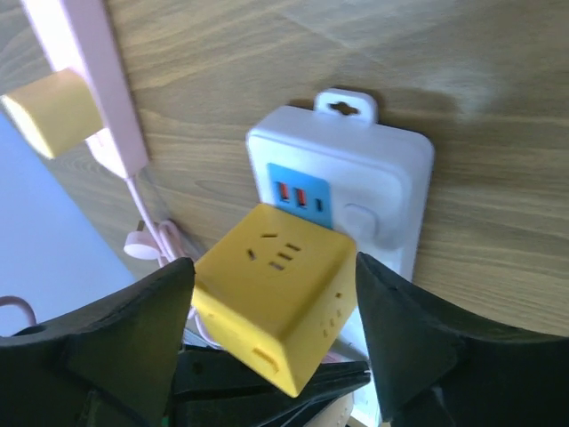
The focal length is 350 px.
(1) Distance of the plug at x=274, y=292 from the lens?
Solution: About 5 in.
